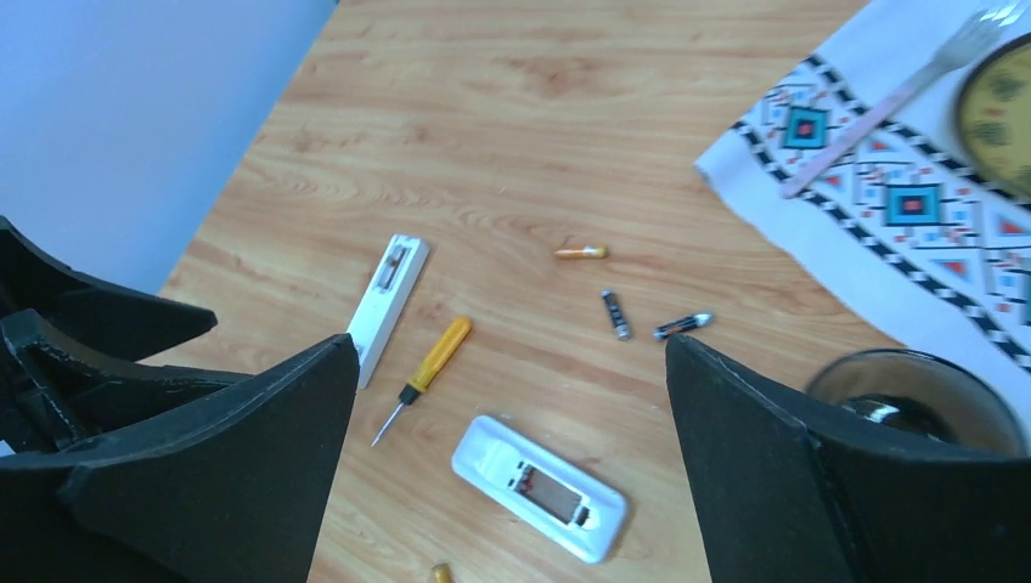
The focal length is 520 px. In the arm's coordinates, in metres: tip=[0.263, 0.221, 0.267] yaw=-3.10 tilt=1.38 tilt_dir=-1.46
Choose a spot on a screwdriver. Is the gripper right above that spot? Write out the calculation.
Screwdriver: pixel (456, 333)
Where the gripper would land: (643, 473)
Offset right in the picture ≈ -0.143 m
Offset up in the picture ≈ 0.123 m
Picture right, in the arm's axes = (cos(yaw), sin(yaw)) = (cos(-3.10), sin(-3.10)) = (-0.999, -0.042)
Picture up, in the arm's axes = (-sin(yaw), cos(yaw)) = (0.042, -0.999)
Move = offset right * picture right + offset up * picture up = -0.143 * (-0.999, -0.042) + 0.123 * (0.042, -0.999) = (0.148, -0.117) m
Goal = tip + move = (0.263, 0.221) + (0.148, -0.117) = (0.411, 0.104) m
Length of the move = sqrt(0.148^2 + (-0.117)^2) = 0.189 m
Lined up (within 0.02 m)? 0.189 >= 0.02, so no
